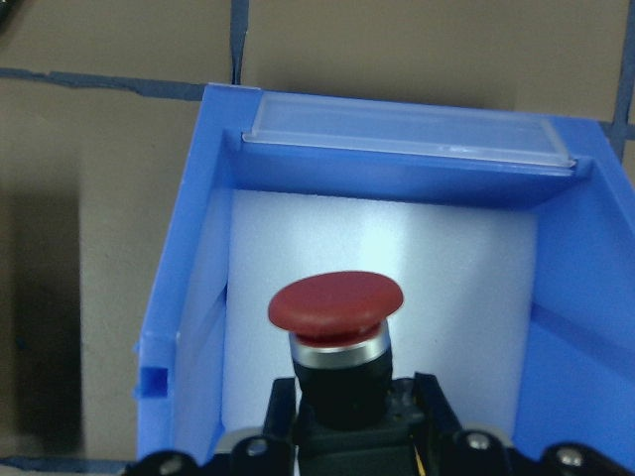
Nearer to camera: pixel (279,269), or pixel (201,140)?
pixel (201,140)
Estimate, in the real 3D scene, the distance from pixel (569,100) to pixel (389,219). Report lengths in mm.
roughly 141 millimetres
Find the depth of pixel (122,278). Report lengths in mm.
roughly 282 millimetres
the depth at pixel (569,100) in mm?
roughly 286 millimetres
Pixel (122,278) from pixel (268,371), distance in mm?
roughly 107 millimetres
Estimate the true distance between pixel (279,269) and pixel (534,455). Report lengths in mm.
roughly 176 millimetres
